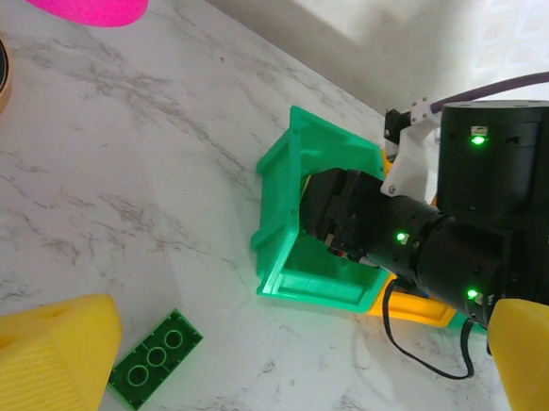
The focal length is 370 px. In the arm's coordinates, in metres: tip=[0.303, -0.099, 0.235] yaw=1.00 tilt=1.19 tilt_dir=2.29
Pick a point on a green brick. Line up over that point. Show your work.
Green brick: pixel (145, 368)
Where the gripper would land: (126, 388)
Error right in the image ≈ 0.009 m
Error up in the image ≈ 0.013 m
Image right, in the arm's axes = (cos(yaw), sin(yaw)) = (cos(1.00), sin(1.00)) = (0.540, 0.841)
Image up, in the arm's axes = (-sin(yaw), cos(yaw)) = (-0.841, 0.540)
Move = error right * image right + error up * image up = 0.009 * (0.540, 0.841) + 0.013 * (-0.841, 0.540) = (-0.006, 0.015) m
Target = tip + move = (0.303, -0.099) + (-0.006, 0.015) = (0.297, -0.084) m
Length of the move = sqrt((-0.006)^2 + 0.015^2) = 0.016 m
Lined up to begin with (within 0.02 m)? 0.016 < 0.02, so yes
